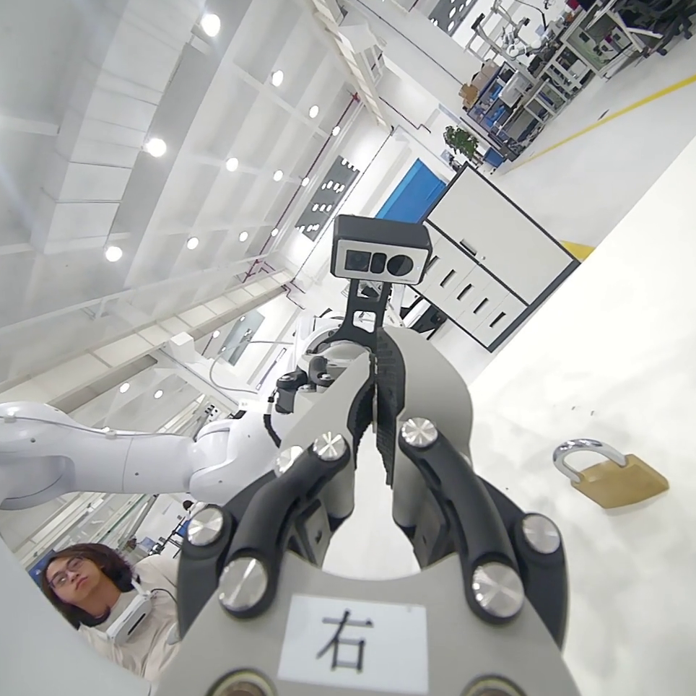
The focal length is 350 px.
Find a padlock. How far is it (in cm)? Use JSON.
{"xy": [620, 481], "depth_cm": 20.3}
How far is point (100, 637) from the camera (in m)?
1.130
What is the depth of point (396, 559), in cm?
41.3
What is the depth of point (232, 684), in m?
0.047
